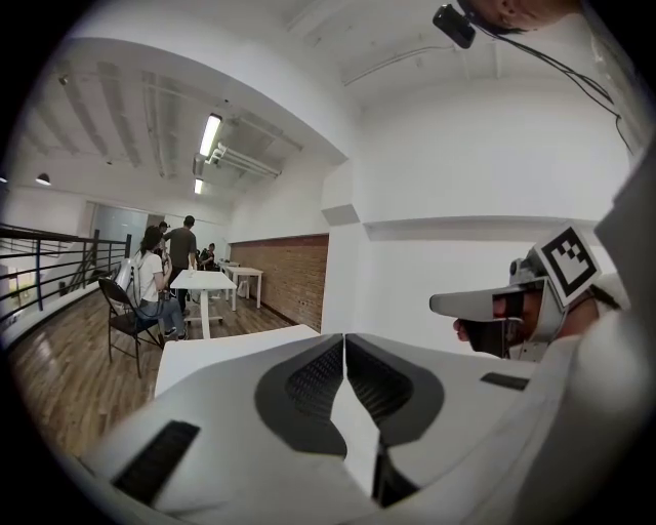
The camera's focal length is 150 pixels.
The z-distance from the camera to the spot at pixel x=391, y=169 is 45.2 inches.
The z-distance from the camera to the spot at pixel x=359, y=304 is 52.6 inches.
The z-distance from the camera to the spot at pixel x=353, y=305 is 52.8 inches.
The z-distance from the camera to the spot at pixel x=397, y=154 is 43.7 inches.
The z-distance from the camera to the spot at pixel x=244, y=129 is 61.5 inches.
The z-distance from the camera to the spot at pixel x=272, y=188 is 96.1 inches.
